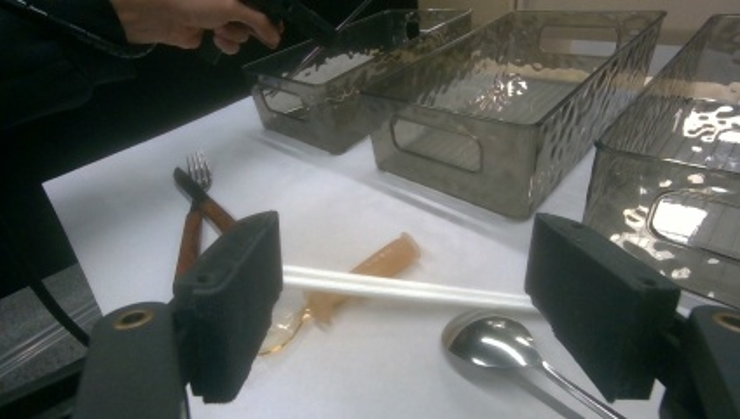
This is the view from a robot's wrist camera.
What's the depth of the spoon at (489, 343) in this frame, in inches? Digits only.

7.7

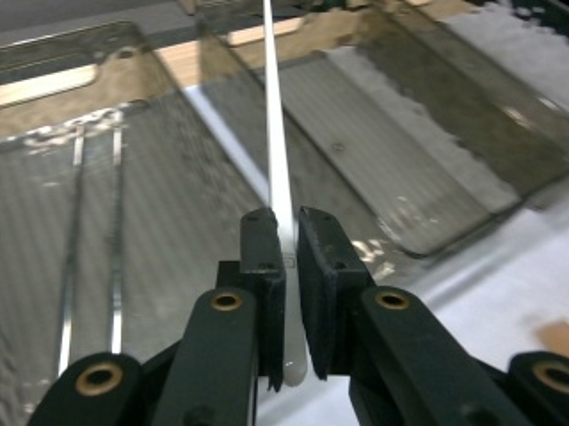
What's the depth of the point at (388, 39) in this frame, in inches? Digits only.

13.8

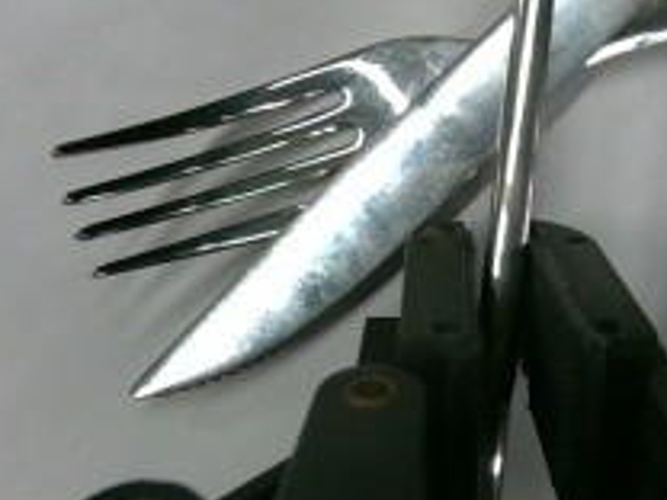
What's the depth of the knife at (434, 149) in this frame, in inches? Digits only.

4.0

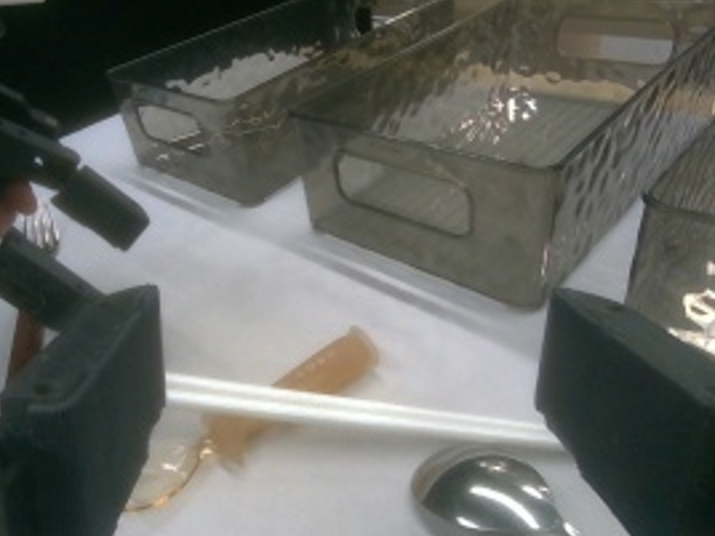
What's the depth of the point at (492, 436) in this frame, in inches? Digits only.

9.0

